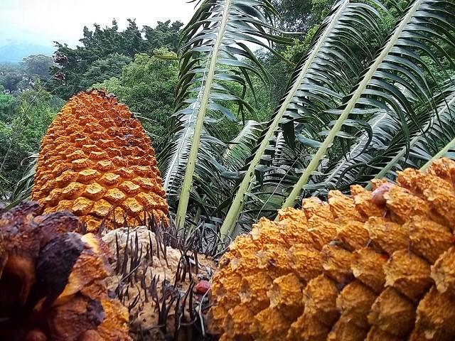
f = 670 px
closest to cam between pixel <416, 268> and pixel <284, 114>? pixel <416, 268>
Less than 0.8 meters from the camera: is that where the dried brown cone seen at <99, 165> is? no
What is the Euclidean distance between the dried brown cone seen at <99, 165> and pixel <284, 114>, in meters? 0.47 meters
